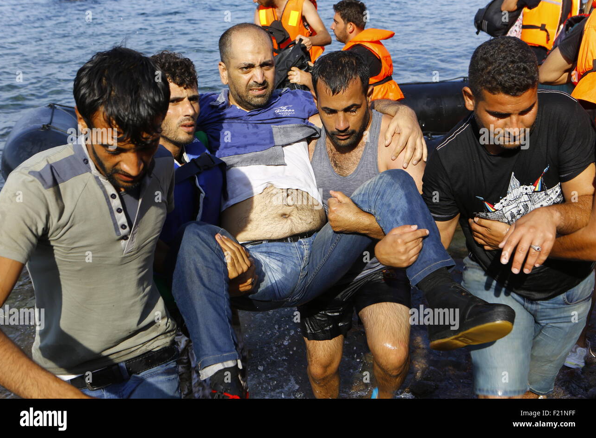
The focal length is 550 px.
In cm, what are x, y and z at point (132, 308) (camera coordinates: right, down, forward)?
(-82, 45, 273)

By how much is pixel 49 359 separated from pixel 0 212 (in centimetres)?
84

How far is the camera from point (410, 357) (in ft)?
15.7

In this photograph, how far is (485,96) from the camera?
3.04 m

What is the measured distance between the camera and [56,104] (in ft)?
22.4

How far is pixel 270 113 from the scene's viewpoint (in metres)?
4.26

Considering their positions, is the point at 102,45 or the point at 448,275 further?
the point at 102,45

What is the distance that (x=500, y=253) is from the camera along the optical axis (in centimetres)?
327

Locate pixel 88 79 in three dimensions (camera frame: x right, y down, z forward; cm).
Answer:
(-90, -60, 235)

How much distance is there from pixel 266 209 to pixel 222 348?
50.6 inches

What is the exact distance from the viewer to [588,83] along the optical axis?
3.93 meters

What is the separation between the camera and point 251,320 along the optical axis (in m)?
5.45

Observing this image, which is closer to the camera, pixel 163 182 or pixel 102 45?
pixel 163 182

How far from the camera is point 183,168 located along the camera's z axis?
11.5ft

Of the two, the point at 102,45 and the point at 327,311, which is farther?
the point at 102,45

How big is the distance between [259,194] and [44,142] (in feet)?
10.4

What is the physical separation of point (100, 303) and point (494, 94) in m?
2.32

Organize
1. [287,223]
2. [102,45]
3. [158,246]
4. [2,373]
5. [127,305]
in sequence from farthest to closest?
[102,45] → [287,223] → [158,246] → [127,305] → [2,373]

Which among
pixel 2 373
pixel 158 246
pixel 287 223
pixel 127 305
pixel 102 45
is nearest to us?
pixel 2 373

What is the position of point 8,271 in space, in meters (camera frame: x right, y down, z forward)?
(-1.15, 0.21, 2.18)

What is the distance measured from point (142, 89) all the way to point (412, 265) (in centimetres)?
171

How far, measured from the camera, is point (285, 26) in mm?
7663

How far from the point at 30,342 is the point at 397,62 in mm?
13016
